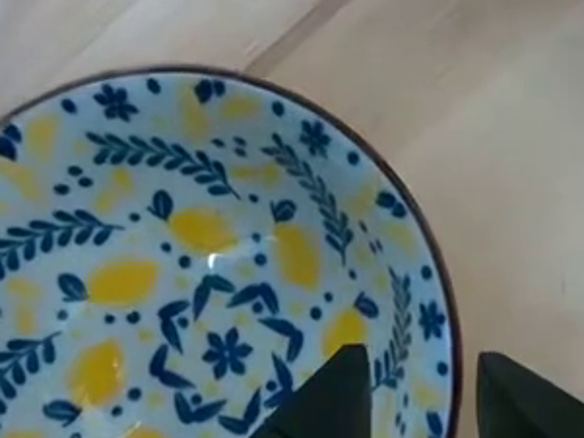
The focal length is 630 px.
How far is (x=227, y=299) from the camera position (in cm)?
17.0

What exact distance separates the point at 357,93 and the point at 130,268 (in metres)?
0.078

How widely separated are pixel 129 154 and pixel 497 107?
3.85 inches

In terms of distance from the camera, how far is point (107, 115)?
13.9cm

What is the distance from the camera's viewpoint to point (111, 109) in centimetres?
13.8

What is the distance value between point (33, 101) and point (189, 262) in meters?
0.055

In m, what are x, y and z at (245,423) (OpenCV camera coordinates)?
(-0.012, 0.054, 0.166)

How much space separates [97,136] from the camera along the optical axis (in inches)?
5.65

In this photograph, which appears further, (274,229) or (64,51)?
(64,51)

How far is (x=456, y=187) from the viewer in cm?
17.2

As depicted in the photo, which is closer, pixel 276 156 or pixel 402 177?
pixel 276 156

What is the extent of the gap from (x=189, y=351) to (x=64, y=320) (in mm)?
32

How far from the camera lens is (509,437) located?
0.263ft

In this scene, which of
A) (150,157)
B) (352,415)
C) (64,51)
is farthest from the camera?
(64,51)

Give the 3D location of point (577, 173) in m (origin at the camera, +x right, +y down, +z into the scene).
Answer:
(0.078, -0.013, 0.165)

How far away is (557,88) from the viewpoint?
16.9 cm

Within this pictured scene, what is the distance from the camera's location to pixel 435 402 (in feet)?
0.370

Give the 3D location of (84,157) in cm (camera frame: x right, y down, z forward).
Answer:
(-4.5, -1.3, 14.7)

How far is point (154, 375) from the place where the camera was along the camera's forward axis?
0.170 m

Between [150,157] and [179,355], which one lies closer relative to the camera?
[150,157]

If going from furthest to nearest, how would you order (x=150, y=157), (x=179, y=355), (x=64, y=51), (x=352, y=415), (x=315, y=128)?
(x=64, y=51) → (x=179, y=355) → (x=150, y=157) → (x=315, y=128) → (x=352, y=415)

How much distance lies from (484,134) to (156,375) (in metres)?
0.111

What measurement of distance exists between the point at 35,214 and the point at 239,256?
0.161 feet
